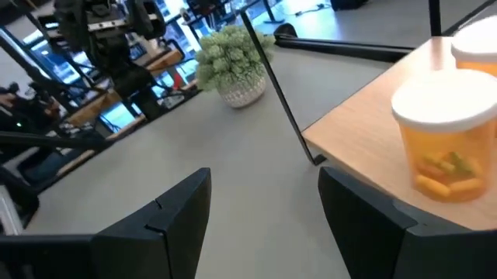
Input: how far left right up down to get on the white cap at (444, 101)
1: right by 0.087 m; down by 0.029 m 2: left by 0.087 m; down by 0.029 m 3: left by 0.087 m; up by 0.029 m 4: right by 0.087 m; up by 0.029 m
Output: 4
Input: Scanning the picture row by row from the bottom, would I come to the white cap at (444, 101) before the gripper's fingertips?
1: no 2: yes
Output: 1
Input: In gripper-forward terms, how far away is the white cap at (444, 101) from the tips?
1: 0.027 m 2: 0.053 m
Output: 1
